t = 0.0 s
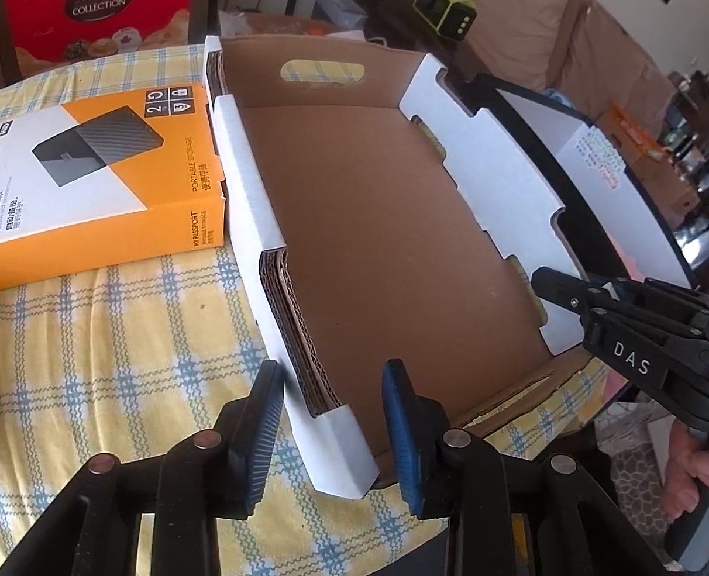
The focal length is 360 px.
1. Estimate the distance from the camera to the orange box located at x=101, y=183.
12.8 centimetres
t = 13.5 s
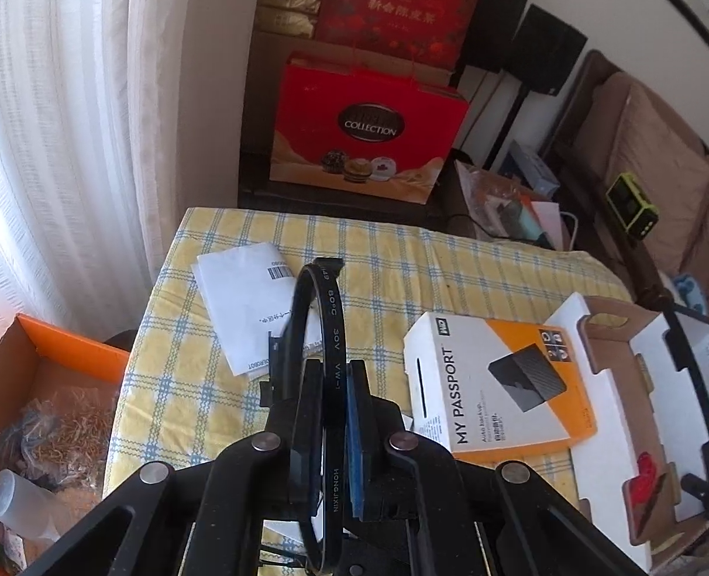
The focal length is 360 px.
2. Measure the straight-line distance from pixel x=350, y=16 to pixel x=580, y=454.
69.8 centimetres
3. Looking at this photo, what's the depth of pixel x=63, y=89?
18.5 centimetres
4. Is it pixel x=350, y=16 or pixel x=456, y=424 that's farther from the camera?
pixel x=350, y=16
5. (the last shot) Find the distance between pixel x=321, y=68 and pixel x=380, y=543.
59.3 centimetres
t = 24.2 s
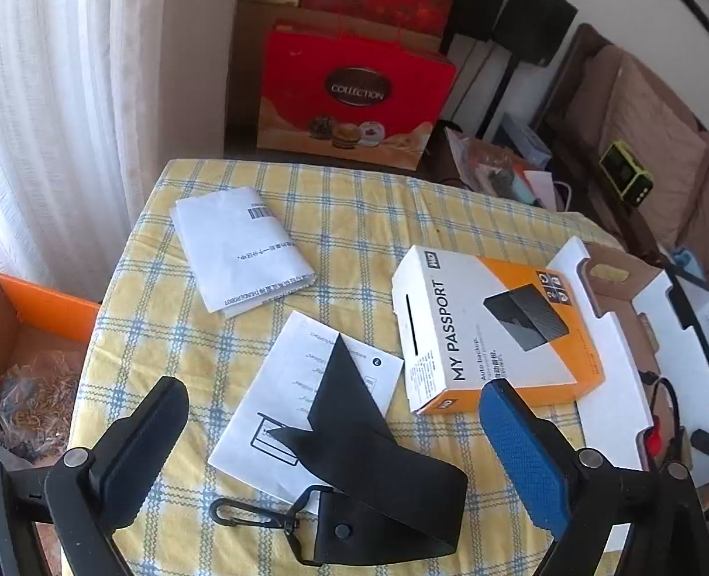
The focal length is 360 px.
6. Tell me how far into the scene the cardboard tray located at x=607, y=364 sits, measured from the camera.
21.2 centimetres
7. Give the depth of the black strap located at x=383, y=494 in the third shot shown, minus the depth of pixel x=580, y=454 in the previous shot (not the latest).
-7.7 centimetres
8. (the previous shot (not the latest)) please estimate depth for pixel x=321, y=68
49.6 centimetres
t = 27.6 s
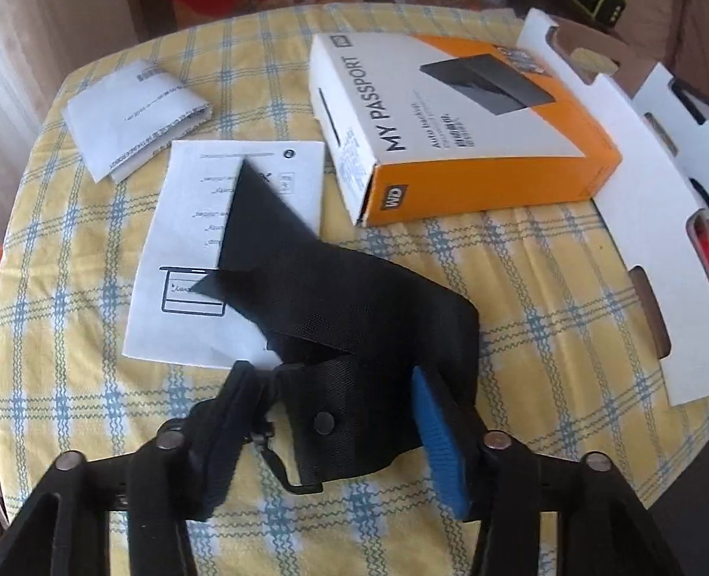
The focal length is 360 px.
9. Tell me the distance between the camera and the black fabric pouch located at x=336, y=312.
11.7 centimetres
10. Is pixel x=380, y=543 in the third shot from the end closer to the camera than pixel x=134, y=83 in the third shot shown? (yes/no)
yes
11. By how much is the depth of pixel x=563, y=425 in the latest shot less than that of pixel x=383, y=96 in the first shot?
15.1 centimetres
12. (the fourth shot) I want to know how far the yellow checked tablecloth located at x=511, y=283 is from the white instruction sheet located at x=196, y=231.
13.9 centimetres
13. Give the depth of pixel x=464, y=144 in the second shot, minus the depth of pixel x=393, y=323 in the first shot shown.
87.2 centimetres
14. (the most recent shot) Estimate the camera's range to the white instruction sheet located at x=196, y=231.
14.2 centimetres
